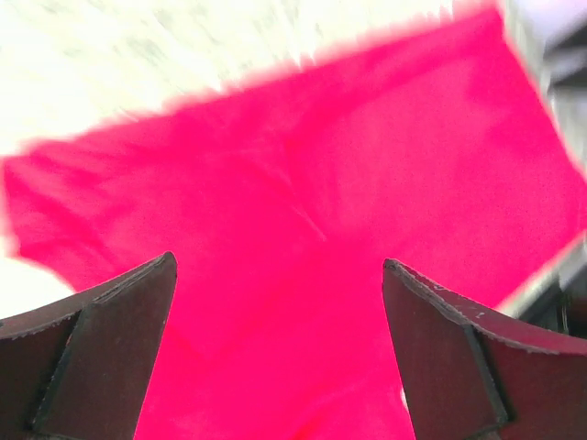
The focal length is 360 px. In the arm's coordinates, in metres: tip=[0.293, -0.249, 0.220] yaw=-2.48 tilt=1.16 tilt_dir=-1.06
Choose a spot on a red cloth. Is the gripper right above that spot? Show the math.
Red cloth: at (413, 150)
Spot straight below the gripper: (217, 291)
Gap right in the picture ≈ 0.225 m
Gap up in the picture ≈ 0.176 m
Picture right, in the arm's axes = (cos(yaw), sin(yaw)) = (cos(-2.48), sin(-2.48)) = (-0.789, -0.614)
Picture up, in the arm's axes = (-sin(yaw), cos(yaw)) = (0.614, -0.789)
Move = gap right · picture right + gap up · picture up = 0.225 · (-0.789, -0.614) + 0.176 · (0.614, -0.789) = (-0.069, -0.277) m
Target = tip + move = (0.293, -0.249) + (-0.069, -0.277) = (0.224, -0.526) m
Distance to move = √((-0.069)² + (-0.277)²) = 0.285 m
Lined up (within 0.02 m)? 0.285 ≥ 0.02, so no
